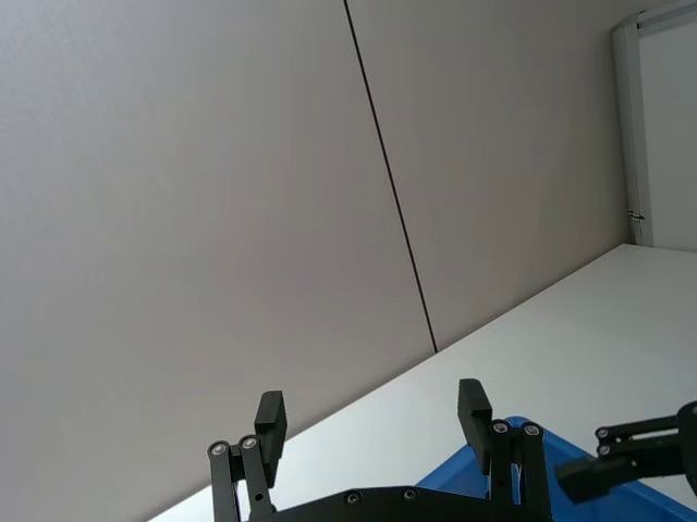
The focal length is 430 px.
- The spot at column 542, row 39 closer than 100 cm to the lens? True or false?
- true
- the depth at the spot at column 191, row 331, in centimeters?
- 45.9 cm
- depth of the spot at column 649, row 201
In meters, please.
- 0.685 m
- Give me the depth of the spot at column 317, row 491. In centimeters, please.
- 43.0 cm
